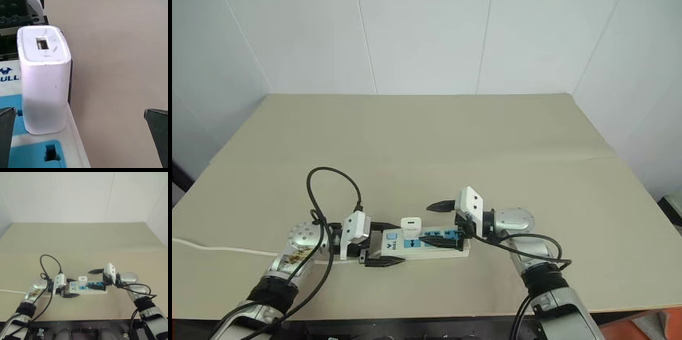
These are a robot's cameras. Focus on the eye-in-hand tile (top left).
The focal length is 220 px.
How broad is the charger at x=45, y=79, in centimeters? 2.6
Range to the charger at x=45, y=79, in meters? 0.108
